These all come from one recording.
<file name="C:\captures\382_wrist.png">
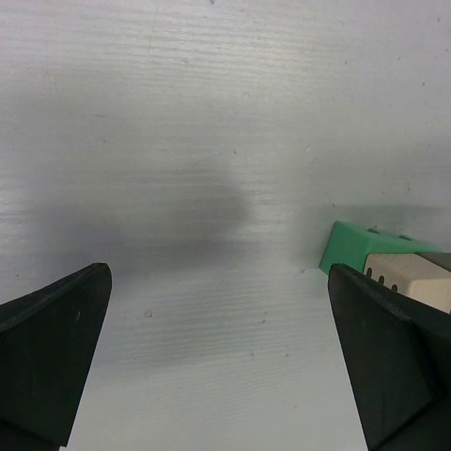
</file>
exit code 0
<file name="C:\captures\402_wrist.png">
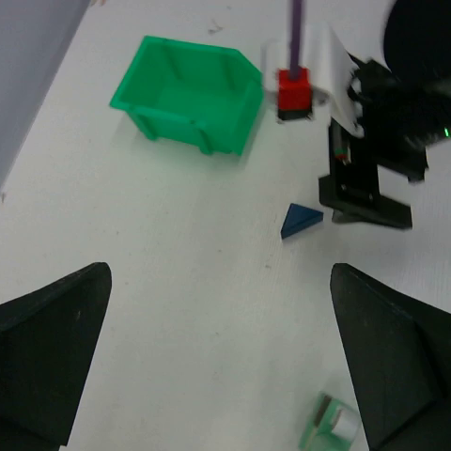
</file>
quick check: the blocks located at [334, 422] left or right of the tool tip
right
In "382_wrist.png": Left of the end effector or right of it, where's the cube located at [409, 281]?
right
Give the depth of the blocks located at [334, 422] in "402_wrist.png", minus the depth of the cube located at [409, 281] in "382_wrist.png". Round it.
0.15 m
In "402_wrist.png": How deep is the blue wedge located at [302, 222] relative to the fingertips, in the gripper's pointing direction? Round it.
~0.21 m
